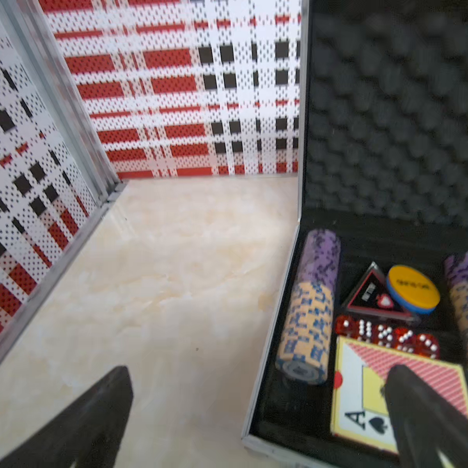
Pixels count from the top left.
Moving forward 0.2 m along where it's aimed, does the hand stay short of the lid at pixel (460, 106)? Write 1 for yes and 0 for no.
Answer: 0
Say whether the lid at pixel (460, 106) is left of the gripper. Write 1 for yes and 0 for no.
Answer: 0
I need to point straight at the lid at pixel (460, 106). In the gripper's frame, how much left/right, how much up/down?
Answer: right by 0.156 m, up by 0.078 m
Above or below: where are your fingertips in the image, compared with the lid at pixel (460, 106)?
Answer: below
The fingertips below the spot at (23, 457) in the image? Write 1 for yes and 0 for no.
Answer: 0
